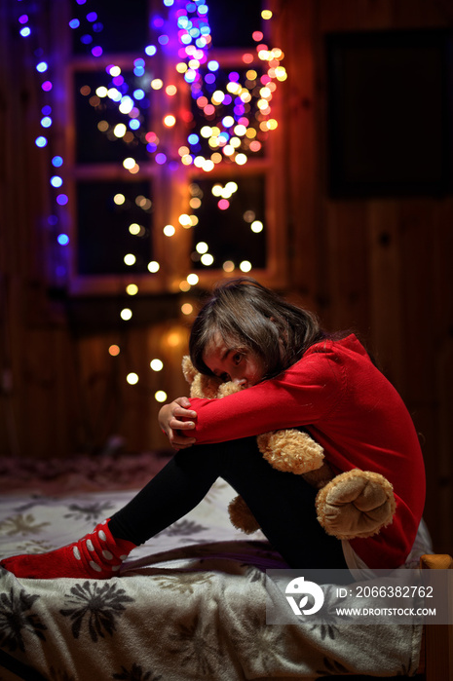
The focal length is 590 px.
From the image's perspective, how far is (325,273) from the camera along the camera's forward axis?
7.73ft

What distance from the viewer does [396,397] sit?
3.41 ft

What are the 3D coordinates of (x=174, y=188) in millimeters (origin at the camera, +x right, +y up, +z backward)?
(-204, 601, -2325)

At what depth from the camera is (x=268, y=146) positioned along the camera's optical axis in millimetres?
2333

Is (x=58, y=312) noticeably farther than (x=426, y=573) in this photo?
Yes

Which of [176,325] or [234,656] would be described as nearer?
[234,656]

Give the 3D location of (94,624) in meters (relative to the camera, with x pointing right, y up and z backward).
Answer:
(-0.21, -0.45, -0.93)

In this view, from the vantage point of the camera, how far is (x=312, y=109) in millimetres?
2320

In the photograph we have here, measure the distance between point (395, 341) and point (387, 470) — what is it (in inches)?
56.0

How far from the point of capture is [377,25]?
231 cm

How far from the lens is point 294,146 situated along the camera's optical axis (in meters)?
2.32

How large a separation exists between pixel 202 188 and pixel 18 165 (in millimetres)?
720

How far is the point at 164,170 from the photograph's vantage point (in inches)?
91.3

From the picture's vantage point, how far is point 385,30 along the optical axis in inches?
90.3

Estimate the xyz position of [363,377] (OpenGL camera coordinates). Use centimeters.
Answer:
(24, -6, -101)

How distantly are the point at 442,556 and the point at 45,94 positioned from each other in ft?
7.12

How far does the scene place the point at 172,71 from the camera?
231 centimetres

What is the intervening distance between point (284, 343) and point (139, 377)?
1.34 metres

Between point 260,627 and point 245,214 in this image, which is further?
point 245,214

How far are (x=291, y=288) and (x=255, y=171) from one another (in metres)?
0.49

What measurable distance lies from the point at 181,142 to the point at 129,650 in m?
1.88
